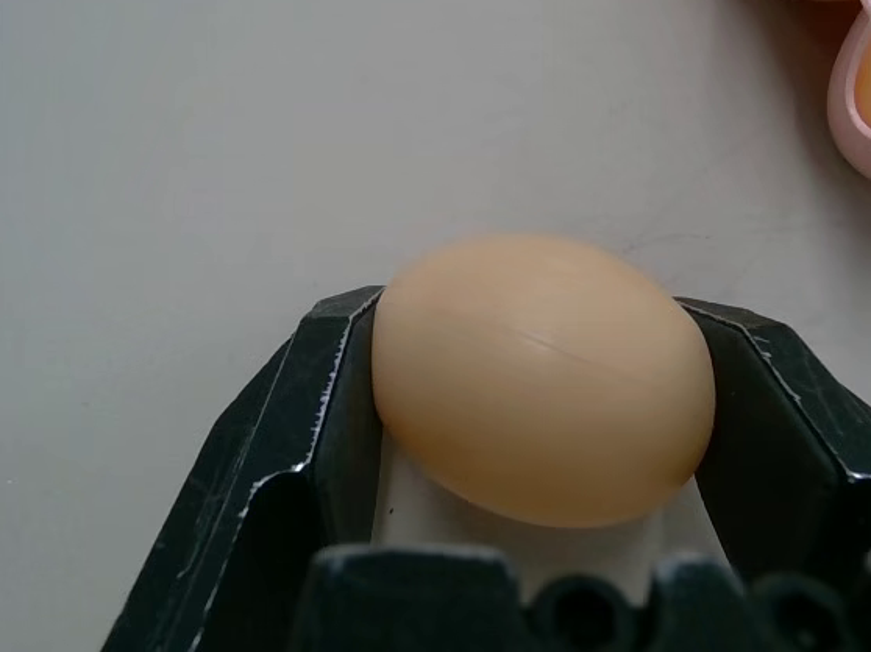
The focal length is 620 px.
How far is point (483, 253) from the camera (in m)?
0.080
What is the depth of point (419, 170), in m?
0.119
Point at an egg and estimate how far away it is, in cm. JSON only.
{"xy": [542, 375], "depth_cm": 7.1}
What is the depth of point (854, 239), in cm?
12.3
